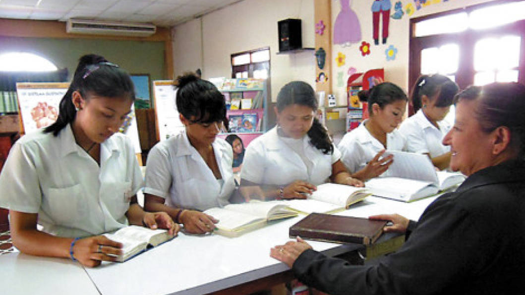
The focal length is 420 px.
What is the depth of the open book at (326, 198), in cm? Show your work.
Edge pixels: (285, 201), (366, 198)
Actual span ≈ 36.4 cm
Apparent span = √((366 − 285)² + (201 − 198)²) = 81 px
Depth = focal length × actual span ÷ apparent span = 420 × 36.4 ÷ 81 = 188.7 cm
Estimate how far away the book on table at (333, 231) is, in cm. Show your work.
Edge pixels: (293, 224), (382, 233)
Actual span ≈ 31.1 cm
Apparent span = √((382 − 293)² + (233 − 224)²) = 89 px
Depth = focal length × actual span ÷ apparent span = 420 × 31.1 ÷ 89 = 146.8 cm
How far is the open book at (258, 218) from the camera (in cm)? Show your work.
Edge pixels: (214, 232), (301, 212)
Actual span ≈ 35.5 cm
Apparent span = √((301 − 214)² + (232 − 212)²) = 89 px
Depth = focal length × actual span ÷ apparent span = 420 × 35.5 ÷ 89 = 167.5 cm
